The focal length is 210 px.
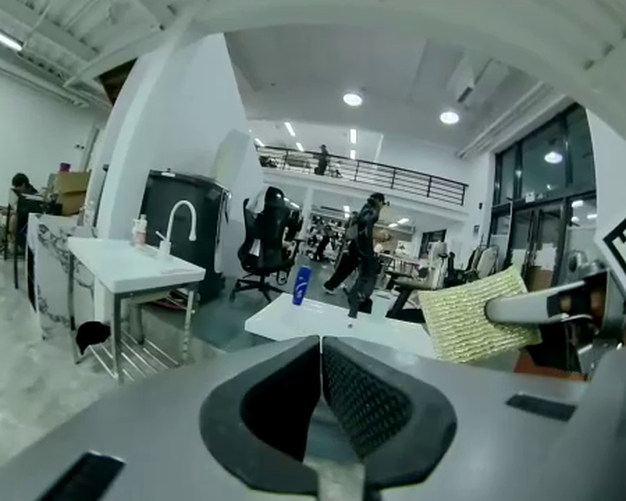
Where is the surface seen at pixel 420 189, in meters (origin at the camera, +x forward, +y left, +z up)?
(5.984, -3.389, 1.876)

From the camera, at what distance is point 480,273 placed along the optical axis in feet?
13.993

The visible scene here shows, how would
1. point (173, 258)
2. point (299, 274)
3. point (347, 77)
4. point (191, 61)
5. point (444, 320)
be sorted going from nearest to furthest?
1. point (444, 320)
2. point (299, 274)
3. point (173, 258)
4. point (191, 61)
5. point (347, 77)

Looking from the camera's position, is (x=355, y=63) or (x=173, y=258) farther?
(x=355, y=63)

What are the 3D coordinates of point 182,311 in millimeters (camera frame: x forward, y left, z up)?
(1473, 1011, -483)

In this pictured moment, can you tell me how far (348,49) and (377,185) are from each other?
3.838 meters

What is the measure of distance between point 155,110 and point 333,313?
1.877m

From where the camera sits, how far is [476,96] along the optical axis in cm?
357.7

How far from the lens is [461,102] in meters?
3.622

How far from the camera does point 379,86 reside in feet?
14.996

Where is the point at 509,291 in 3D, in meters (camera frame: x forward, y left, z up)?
(0.180, -0.216, -0.049)

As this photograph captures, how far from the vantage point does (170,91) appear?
1.223m

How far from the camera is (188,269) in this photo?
96.7cm

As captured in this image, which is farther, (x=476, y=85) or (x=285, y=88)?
(x=285, y=88)

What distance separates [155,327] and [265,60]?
20.990 ft

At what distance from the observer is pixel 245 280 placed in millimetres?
2311

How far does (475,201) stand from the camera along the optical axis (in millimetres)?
5222

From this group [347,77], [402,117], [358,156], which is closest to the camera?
[347,77]

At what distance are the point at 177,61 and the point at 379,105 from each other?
578.5 cm

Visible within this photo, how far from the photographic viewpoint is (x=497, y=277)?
19.4 centimetres

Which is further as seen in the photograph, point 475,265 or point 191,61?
point 475,265

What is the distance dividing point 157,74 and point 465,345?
2118 millimetres

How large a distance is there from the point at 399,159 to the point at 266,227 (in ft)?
19.173
